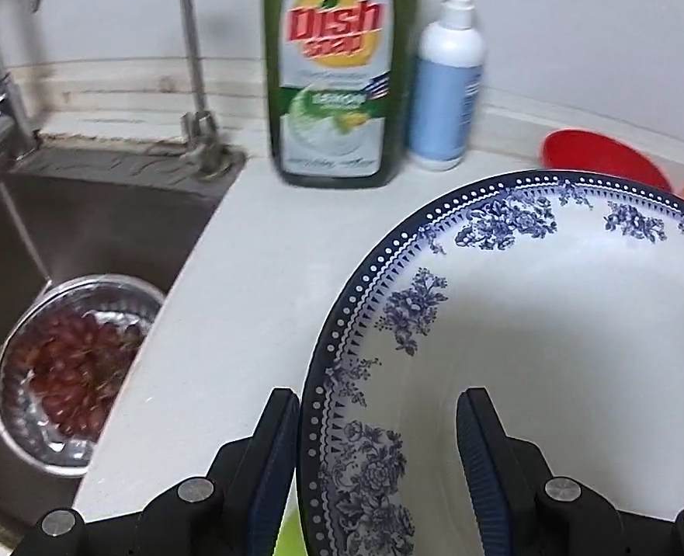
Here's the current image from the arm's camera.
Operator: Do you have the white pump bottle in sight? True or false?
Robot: true
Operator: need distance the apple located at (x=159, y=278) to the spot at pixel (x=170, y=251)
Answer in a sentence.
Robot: I don't see any apple in this image.
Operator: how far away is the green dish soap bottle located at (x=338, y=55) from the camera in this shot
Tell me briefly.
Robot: About 29.8 cm from the camera.
